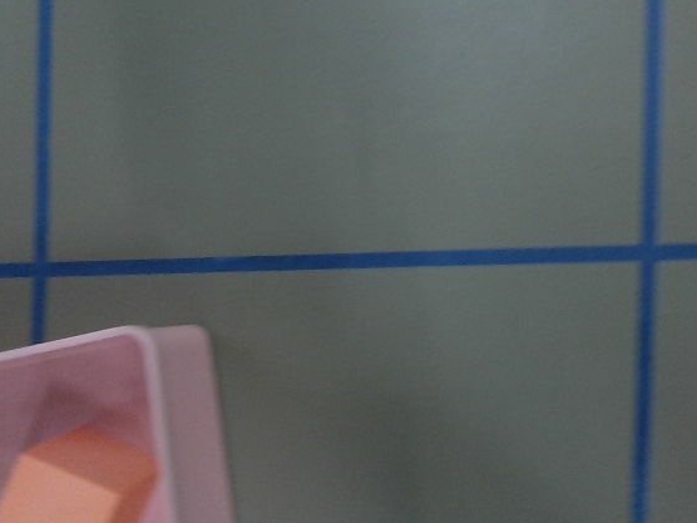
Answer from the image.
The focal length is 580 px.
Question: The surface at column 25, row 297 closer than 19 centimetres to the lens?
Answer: nope

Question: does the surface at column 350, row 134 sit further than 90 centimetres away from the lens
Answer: nope

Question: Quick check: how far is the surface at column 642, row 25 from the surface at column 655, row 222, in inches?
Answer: It's about 5.1 inches.

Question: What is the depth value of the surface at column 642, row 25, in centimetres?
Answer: The surface at column 642, row 25 sits about 36.9 centimetres away.

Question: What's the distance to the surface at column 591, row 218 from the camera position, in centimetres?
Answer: Roughly 37.0 centimetres.

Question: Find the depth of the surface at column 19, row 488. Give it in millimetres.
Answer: It's about 326 millimetres away.

